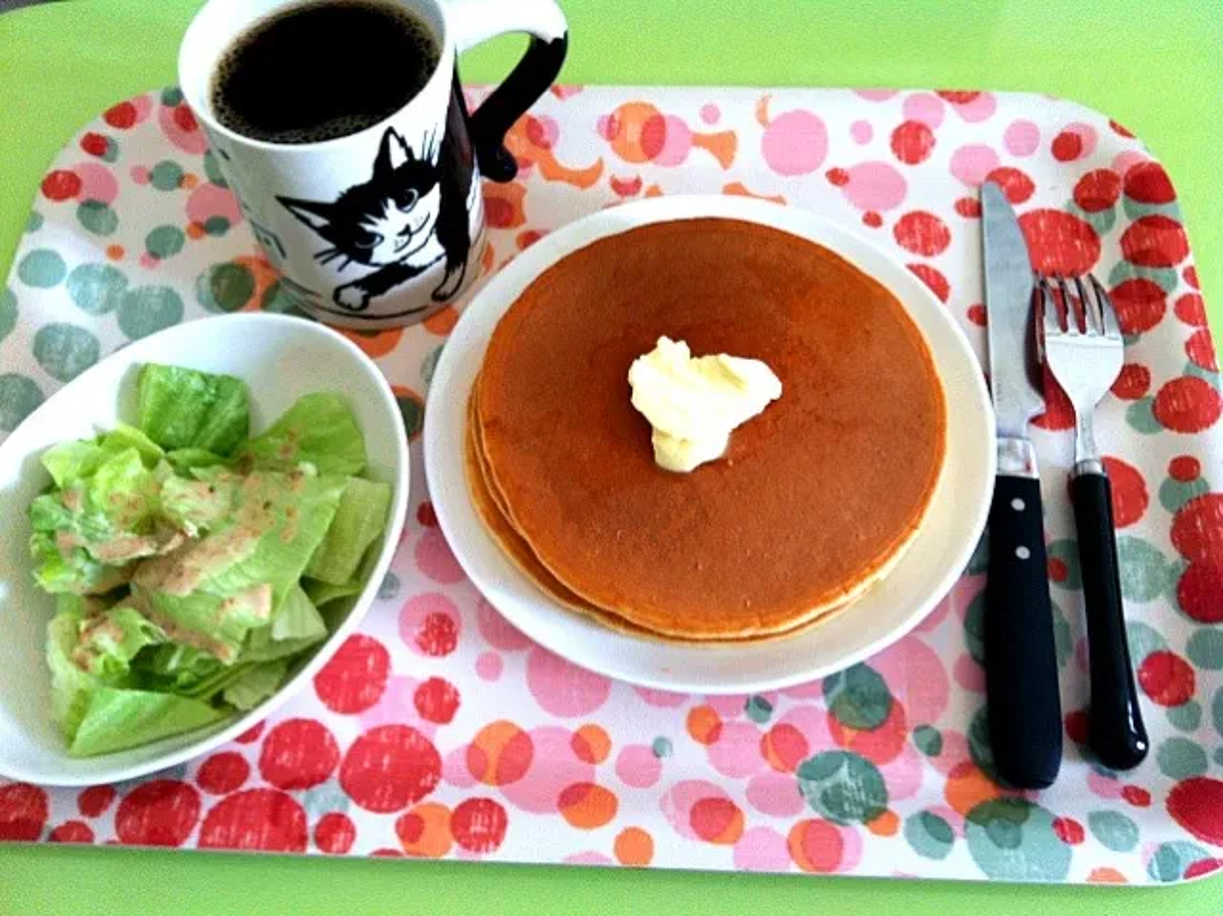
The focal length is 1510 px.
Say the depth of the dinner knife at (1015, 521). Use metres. Approximately 0.52 meters.
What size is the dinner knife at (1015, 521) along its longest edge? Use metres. Approximately 0.20 meters.
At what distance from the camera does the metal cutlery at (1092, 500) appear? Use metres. Approximately 0.52 meters.
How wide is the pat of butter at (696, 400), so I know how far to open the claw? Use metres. Approximately 0.05 meters.
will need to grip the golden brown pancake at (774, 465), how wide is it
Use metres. Approximately 0.16 meters.
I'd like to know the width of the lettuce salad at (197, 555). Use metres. Approximately 0.11 meters.
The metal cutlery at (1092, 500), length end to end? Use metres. Approximately 0.17 meters.
